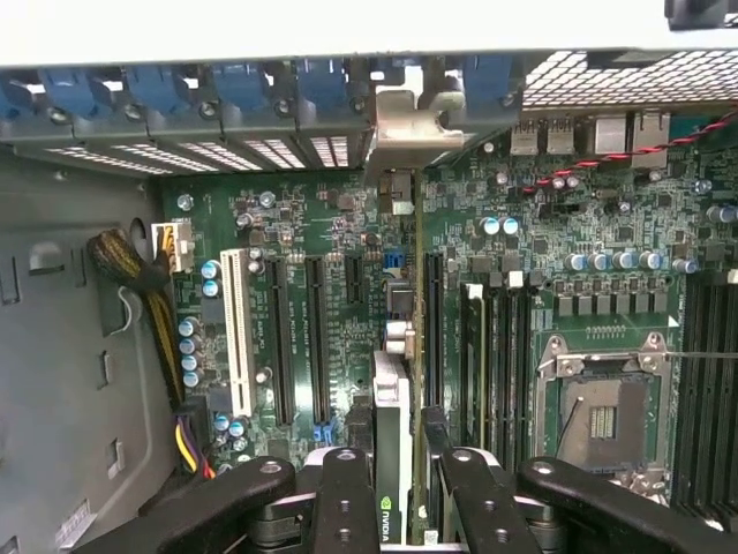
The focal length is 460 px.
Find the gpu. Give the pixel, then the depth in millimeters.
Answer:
(390, 444), 140 millimeters

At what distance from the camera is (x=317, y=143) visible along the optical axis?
15.0 centimetres

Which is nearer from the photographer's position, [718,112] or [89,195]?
[89,195]

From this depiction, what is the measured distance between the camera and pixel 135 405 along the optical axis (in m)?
0.208

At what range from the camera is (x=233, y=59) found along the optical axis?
3.26 inches

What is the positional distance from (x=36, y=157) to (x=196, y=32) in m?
0.094

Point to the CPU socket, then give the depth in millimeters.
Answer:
[600, 410], 253 millimeters

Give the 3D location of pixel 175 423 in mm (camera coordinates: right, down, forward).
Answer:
(-95, 69, 223)

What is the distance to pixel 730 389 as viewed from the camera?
0.829ft

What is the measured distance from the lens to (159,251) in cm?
19.9

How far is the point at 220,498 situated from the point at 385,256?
0.533 feet

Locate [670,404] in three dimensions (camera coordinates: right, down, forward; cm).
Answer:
(17.2, 6.9, 25.6)

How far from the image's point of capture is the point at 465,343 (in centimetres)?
24.3

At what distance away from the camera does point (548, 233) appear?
0.240 meters

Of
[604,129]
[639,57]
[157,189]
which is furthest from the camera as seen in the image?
[157,189]

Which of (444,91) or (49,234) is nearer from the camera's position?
(444,91)

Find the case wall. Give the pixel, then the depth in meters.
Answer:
(58, 335), 0.156 meters

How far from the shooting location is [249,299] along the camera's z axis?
0.781 ft

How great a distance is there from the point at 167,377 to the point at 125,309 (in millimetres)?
57

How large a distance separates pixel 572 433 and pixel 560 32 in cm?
23.0
